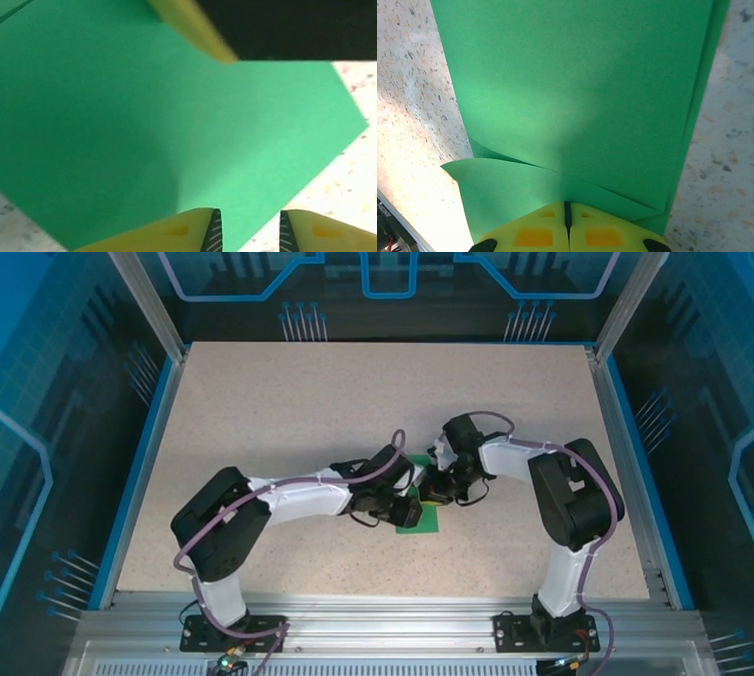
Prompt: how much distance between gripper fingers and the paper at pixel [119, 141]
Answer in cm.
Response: about 4.2 centimeters

